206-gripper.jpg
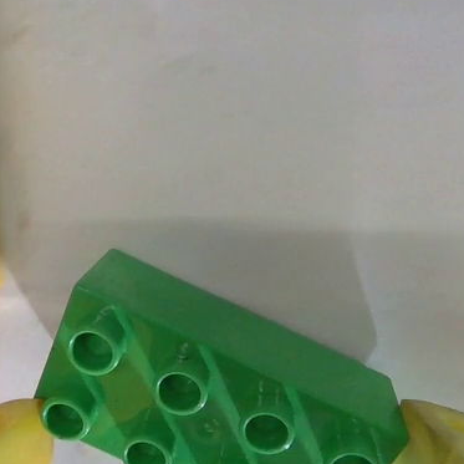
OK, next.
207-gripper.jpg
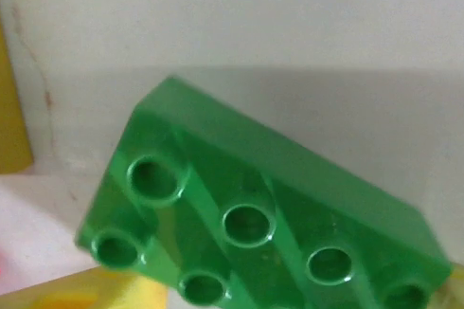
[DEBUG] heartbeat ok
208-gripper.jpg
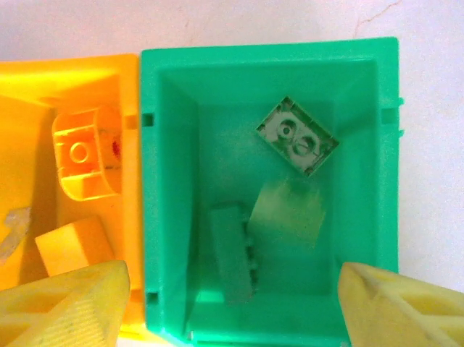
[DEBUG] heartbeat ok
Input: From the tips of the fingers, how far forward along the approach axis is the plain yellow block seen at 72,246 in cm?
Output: ~8.3 cm
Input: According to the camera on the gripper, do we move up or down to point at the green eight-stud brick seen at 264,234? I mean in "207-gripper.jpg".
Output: up
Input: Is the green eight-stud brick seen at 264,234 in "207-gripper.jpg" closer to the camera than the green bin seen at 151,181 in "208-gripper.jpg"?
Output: yes
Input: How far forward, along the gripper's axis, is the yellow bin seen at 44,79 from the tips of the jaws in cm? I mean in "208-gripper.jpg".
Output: ~9.1 cm
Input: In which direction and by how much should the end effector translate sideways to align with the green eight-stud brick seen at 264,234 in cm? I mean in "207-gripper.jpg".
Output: left: 0.4 cm
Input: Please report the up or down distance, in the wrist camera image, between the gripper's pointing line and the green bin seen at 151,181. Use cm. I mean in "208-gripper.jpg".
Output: up: 0.6 cm
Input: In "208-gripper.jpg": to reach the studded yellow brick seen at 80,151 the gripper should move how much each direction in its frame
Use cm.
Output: left: 10.0 cm, then up: 0.2 cm, then forward: 10.1 cm
